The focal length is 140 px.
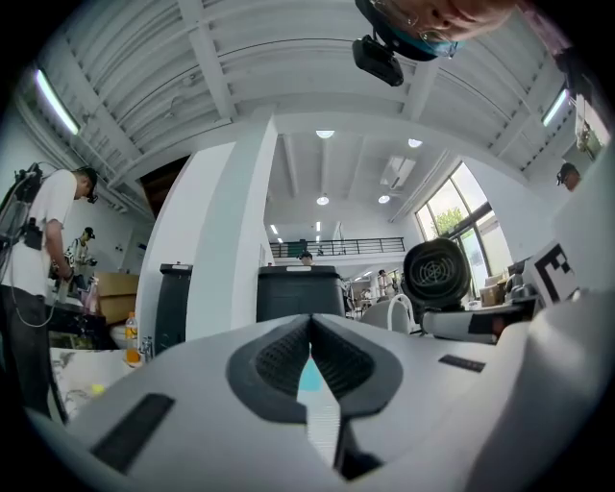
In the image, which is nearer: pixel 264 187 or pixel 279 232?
pixel 264 187

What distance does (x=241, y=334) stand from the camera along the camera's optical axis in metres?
0.072

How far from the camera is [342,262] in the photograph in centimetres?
626.3

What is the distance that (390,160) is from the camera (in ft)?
13.842

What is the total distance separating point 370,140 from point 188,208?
16.725ft

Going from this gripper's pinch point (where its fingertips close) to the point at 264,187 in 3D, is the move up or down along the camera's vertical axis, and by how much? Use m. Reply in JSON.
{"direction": "up", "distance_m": 0.419}

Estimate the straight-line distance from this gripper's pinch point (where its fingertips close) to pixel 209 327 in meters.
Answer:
0.523

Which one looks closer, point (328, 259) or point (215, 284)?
point (215, 284)

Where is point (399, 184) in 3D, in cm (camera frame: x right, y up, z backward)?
(371.0, 245.5, -510.8)

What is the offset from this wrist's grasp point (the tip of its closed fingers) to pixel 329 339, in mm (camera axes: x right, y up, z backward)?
(6, -9, 25)

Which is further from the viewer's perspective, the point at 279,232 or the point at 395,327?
the point at 279,232

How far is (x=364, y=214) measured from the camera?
642.0 cm

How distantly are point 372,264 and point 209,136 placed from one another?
21.804 feet

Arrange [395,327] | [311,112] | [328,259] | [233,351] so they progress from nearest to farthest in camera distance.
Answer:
[233,351] → [395,327] → [311,112] → [328,259]

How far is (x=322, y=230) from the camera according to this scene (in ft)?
21.771

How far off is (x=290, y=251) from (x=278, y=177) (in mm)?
3222

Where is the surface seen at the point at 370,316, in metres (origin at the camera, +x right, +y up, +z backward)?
(0.380, -0.439, -0.795)

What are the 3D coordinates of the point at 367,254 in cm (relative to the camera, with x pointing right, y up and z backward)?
(265.7, -41.2, -622.3)

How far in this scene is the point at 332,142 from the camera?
403.4 cm

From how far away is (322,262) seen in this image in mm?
6327

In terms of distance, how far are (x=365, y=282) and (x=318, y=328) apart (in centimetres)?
721.8

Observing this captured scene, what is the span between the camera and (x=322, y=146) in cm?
426.6

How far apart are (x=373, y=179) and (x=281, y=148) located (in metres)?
3.709

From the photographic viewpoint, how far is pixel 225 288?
46.6cm

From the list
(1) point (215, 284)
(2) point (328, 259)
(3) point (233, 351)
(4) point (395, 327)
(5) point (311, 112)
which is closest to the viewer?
(3) point (233, 351)

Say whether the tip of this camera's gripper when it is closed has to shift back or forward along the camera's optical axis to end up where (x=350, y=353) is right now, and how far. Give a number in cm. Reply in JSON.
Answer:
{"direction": "back", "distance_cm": 4.4}

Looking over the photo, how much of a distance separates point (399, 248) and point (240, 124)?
708.2cm
